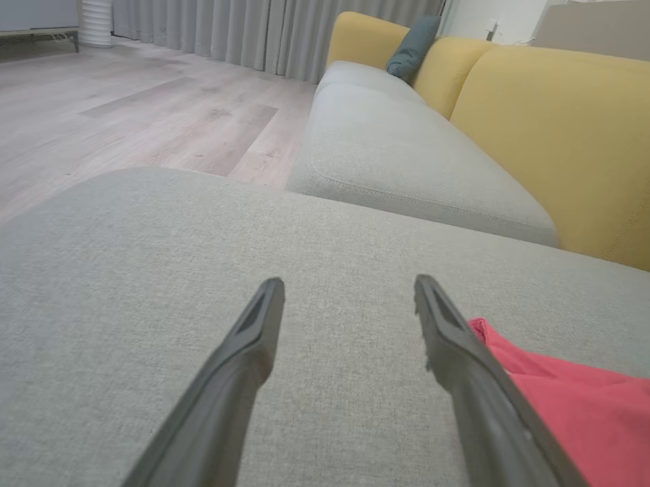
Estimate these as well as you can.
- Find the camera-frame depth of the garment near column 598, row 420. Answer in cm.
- 17.0 centimetres.
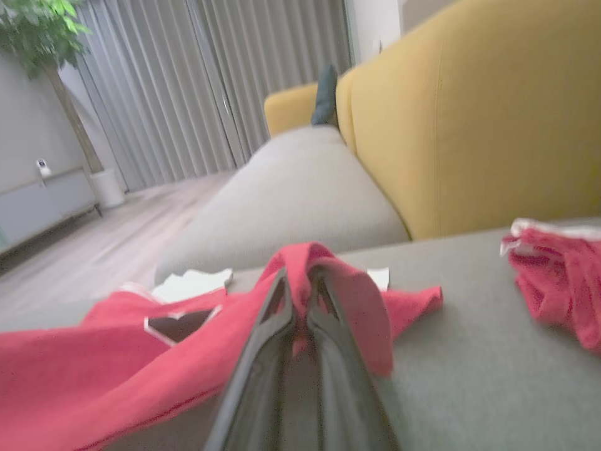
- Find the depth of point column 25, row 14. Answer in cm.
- 253.8 centimetres.
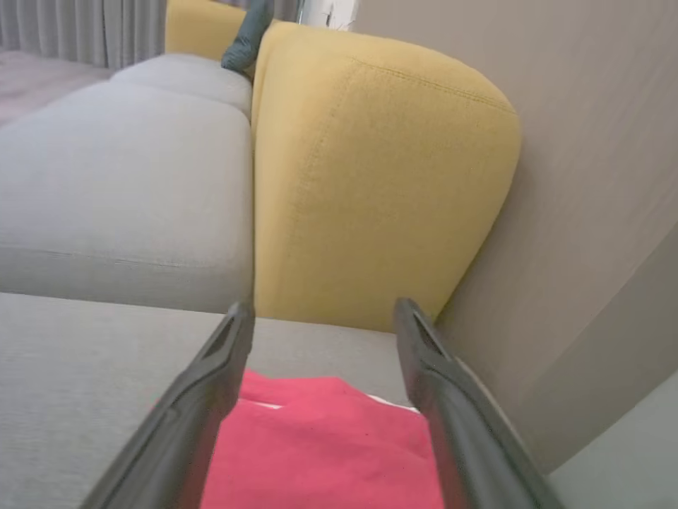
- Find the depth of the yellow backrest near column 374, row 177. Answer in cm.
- 42.6 centimetres.
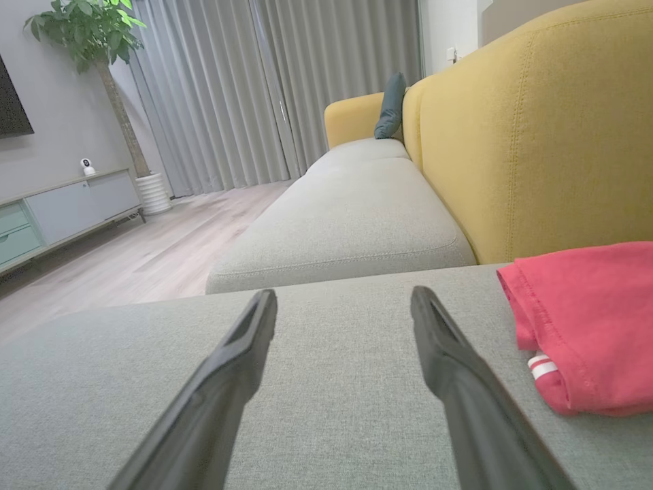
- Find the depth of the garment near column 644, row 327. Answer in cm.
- 20.5 centimetres.
